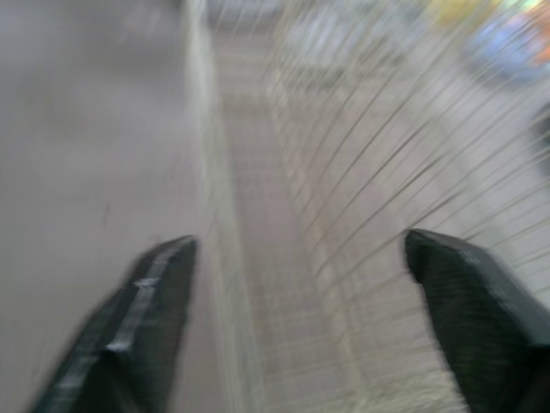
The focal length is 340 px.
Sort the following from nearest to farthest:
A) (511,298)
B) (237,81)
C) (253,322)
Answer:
1. (511,298)
2. (253,322)
3. (237,81)

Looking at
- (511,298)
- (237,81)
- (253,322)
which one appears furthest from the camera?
(237,81)

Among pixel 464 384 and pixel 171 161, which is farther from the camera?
pixel 171 161

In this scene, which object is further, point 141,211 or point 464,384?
point 141,211

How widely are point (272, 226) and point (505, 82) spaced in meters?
0.37

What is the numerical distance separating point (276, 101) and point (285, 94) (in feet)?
0.04

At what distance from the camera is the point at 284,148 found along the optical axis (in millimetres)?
277

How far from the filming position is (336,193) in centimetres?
26.3

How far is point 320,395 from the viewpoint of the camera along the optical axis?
19.4 centimetres

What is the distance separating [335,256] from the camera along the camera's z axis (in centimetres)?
23.8

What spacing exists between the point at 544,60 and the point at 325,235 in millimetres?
347

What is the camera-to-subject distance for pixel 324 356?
0.673 feet

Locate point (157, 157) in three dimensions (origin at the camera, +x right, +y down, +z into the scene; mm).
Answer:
(-86, -37, 247)

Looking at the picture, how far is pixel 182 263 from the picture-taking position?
0.289ft

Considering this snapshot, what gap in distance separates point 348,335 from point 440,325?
14.3cm

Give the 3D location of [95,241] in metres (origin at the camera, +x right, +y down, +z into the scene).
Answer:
(-0.112, 0.021, 0.209)

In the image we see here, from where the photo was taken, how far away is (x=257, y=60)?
1.057 feet

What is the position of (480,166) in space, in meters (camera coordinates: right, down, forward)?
(0.199, -0.039, 0.321)

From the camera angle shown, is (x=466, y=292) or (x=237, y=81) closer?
(x=466, y=292)

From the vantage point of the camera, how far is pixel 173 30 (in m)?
0.32

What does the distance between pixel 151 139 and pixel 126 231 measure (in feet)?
0.25

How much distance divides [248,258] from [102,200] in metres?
0.10

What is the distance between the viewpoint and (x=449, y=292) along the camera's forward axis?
0.08m
